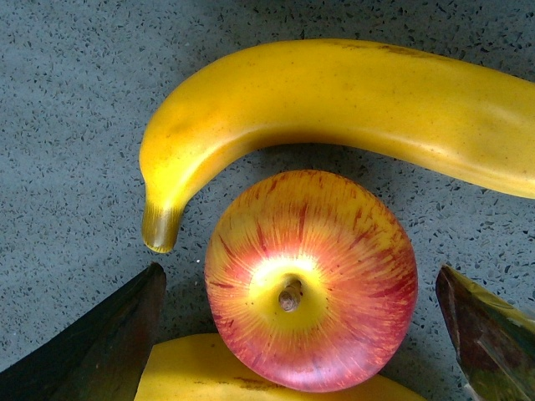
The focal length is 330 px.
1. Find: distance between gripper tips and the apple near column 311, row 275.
The separation between the fingertips and the apple near column 311, row 275 measures 6 millimetres.
